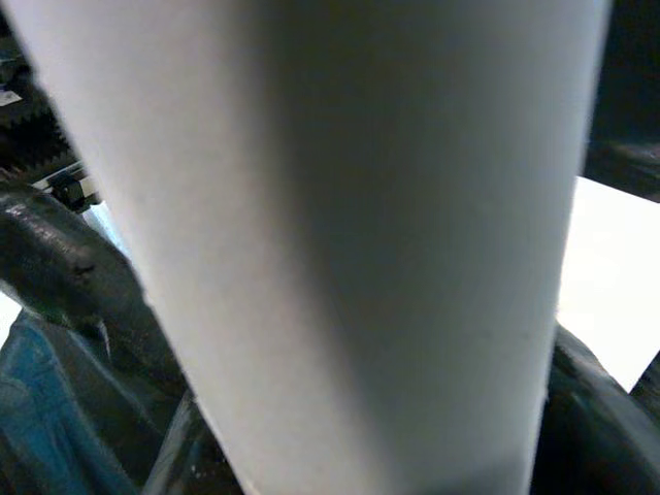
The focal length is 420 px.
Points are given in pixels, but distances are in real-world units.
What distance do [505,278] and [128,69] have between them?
0.045m

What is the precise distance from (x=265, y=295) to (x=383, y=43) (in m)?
0.027

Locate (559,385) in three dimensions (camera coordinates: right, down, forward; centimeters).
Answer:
(3.4, 2.1, 6.2)

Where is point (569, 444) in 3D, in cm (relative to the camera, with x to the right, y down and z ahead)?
(3.5, 2.9, 6.1)

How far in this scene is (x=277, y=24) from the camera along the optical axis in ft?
0.115

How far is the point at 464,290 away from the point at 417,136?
1.9 cm

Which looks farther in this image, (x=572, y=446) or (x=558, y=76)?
(x=572, y=446)

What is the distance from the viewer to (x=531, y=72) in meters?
0.039

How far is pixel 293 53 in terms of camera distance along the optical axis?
3.6 centimetres

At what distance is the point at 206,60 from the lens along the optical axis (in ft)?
0.124

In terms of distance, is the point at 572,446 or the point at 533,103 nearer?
the point at 533,103

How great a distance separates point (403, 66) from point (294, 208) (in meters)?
0.017

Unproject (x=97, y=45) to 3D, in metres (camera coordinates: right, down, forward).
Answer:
(-0.022, -0.019, 0.040)

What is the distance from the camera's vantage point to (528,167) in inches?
1.73

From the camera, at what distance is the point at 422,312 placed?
0.049 m

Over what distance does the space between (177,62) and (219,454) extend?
5.2 centimetres

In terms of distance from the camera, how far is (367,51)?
37 mm

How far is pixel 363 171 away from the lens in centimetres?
4.1

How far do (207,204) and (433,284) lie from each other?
2.6 centimetres

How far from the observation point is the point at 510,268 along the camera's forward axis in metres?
0.049
